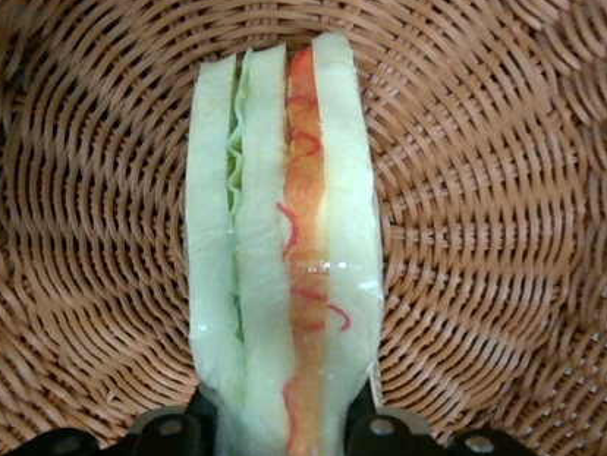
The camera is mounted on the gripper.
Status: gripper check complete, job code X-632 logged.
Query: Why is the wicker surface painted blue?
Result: It isn't blue; it's tan brown.
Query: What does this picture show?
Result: A wrapped sandwich with green and orange-red fillings sits above a woven wicker surface, with dark gripper parts at the bottom edge.
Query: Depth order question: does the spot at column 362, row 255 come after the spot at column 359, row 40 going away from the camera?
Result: no
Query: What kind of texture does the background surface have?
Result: A woven wicker texture.
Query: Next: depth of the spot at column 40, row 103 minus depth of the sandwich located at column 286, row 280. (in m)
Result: approximately 0.068 m
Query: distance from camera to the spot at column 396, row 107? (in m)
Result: approximately 0.192 m
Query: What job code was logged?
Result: X-632
